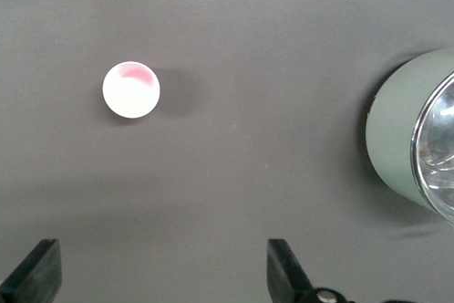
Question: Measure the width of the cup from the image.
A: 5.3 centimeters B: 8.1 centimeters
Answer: B

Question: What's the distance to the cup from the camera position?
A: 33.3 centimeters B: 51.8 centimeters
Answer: B

